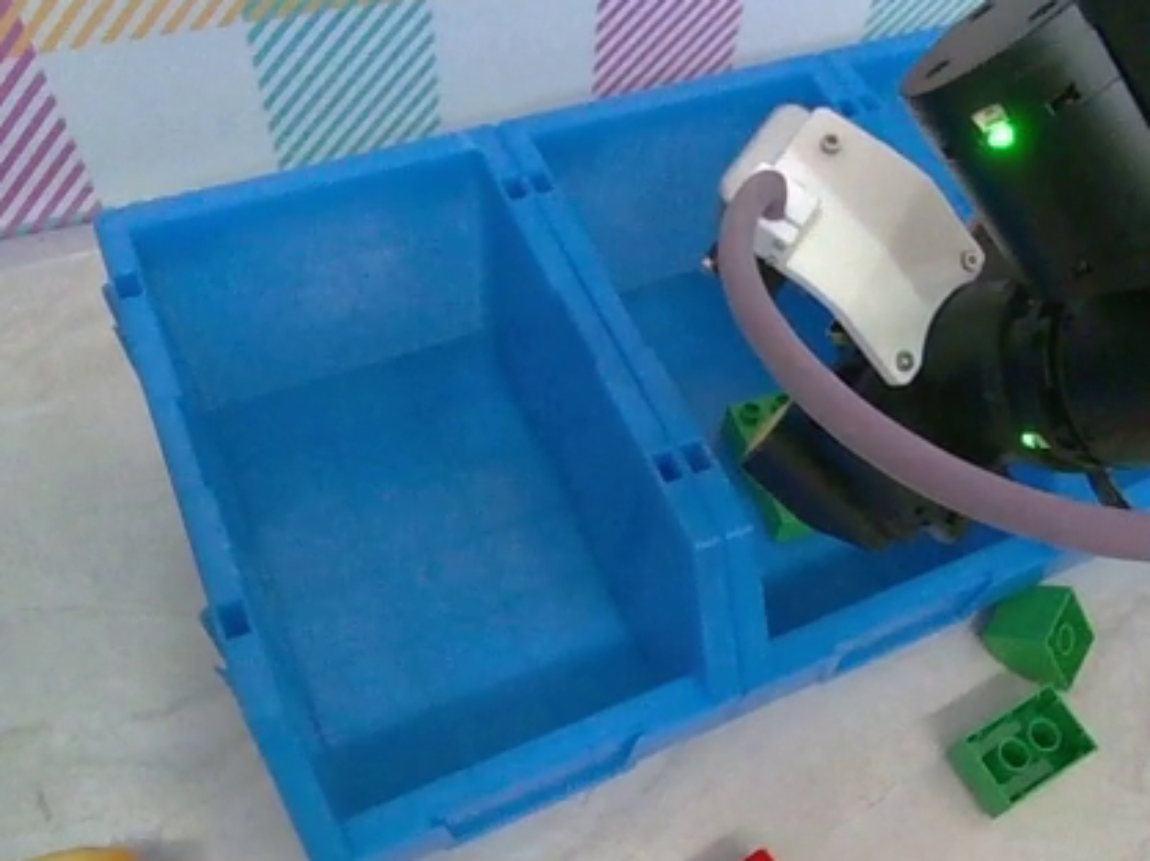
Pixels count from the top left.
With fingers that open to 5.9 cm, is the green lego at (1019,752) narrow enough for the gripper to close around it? Yes.
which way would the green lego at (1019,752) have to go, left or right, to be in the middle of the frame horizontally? Left.
